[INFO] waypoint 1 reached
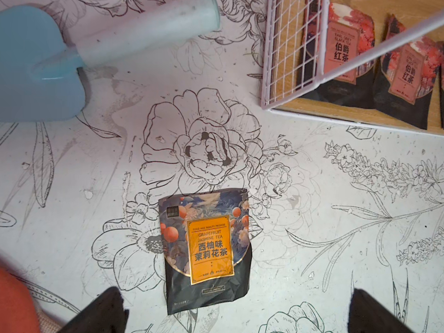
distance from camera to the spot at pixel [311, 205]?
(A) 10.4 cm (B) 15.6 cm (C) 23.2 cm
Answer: C
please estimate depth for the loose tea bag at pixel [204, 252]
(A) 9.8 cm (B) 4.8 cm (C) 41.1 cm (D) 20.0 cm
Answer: D
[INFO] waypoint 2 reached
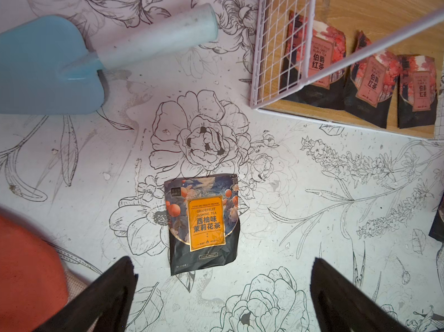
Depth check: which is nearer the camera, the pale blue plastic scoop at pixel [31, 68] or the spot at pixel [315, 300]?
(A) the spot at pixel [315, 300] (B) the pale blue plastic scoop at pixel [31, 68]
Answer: A
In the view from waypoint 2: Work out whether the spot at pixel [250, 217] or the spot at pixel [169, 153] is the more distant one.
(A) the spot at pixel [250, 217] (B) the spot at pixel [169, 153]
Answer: A
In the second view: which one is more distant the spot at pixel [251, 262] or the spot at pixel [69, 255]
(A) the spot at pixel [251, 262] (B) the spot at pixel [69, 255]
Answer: A
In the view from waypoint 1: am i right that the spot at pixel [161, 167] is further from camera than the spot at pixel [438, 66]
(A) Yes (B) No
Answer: B
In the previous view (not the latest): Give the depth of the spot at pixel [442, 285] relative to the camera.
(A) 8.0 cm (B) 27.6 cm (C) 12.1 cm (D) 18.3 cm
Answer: B
